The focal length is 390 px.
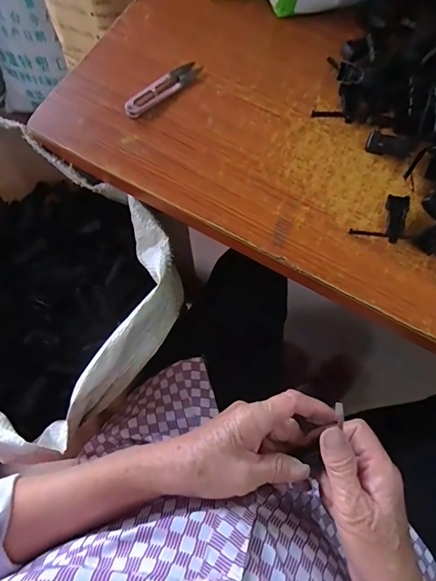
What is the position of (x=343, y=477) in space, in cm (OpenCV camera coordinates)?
(9.2, 13.7, 28.4)

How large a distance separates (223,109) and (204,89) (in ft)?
0.113

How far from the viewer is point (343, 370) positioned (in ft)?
3.013

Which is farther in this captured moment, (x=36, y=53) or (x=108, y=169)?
(x=36, y=53)

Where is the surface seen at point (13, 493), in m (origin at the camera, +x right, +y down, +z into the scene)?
(-0.157, 0.157, 0.299)

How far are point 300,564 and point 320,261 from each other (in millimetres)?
254

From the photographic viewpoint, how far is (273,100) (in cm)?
44.0

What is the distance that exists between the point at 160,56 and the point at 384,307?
0.375 meters

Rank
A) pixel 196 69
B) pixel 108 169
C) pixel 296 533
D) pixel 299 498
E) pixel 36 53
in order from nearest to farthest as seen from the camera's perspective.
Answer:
pixel 296 533 < pixel 299 498 < pixel 108 169 < pixel 196 69 < pixel 36 53

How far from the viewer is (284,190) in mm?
408

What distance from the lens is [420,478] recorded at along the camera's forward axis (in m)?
0.544

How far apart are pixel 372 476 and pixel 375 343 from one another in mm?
710

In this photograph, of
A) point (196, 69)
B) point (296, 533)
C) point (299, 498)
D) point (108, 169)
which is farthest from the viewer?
point (196, 69)

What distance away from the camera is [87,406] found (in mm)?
407

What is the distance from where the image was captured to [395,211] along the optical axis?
1.266 ft

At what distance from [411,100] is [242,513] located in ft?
1.392

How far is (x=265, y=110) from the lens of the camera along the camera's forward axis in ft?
1.433

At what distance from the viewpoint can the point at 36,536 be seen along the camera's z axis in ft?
0.947

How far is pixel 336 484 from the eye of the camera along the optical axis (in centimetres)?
28.5

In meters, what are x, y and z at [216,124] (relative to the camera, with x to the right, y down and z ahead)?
(-0.002, -0.186, 0.434)

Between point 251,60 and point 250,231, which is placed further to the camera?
point 251,60

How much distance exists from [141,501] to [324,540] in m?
0.159

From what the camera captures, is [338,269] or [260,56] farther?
[260,56]
